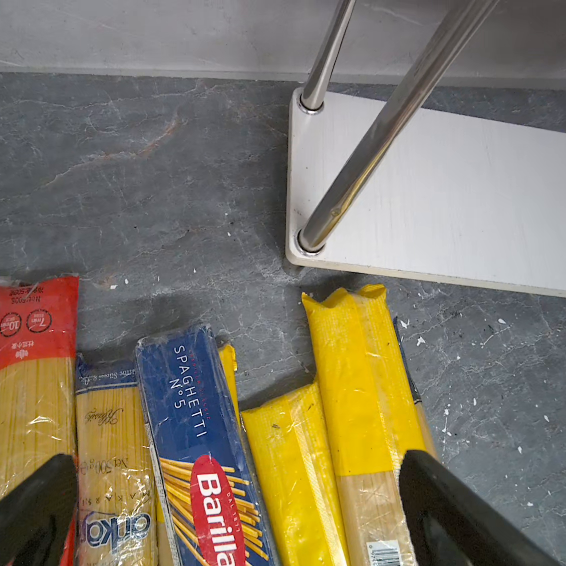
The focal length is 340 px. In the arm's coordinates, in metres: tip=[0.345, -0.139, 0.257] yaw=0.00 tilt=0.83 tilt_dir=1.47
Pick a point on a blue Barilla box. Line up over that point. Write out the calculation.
Blue Barilla box: pixel (207, 467)
Going straight down, the gripper lands at: (212, 442)
Offset right in the picture ≈ -0.004 m
Offset up in the picture ≈ -0.016 m
Picture right, in the arm's axes = (cos(yaw), sin(yaw)) = (cos(0.00), sin(0.00)) = (1.000, 0.000)
Picture up, in the arm's axes = (-sin(yaw), cos(yaw)) = (0.000, 1.000)
Move = offset right × picture right + offset up × picture up = -0.004 × (1.000, 0.000) + (-0.016) × (0.000, 1.000) = (-0.004, -0.016) m
Goal = tip + move = (0.345, -0.139) + (-0.004, -0.016) = (0.341, -0.155) m
Distance to move = √((-0.004)² + (-0.016)²) = 0.016 m
Lined up to begin with (within 0.02 m)? 0.016 < 0.02, so yes
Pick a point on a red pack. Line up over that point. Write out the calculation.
Red pack: pixel (29, 373)
Going straight down, the gripper lands at: (212, 442)
Offset right in the picture ≈ -0.157 m
Offset up in the picture ≈ 0.051 m
Picture right, in the arm's axes = (cos(yaw), sin(yaw)) = (cos(0.00), sin(0.00)) = (1.000, 0.000)
Picture up, in the arm's axes = (-sin(yaw), cos(yaw)) = (0.000, 1.000)
Move = offset right × picture right + offset up × picture up = -0.157 × (1.000, 0.000) + 0.051 × (0.000, 1.000) = (-0.157, 0.051) m
Goal = tip + move = (0.345, -0.139) + (-0.157, 0.051) = (0.188, -0.088) m
Distance to move = √((-0.157)² + 0.051²) = 0.165 m
Lined up to begin with (within 0.02 m)? 0.165 ≥ 0.02, so no
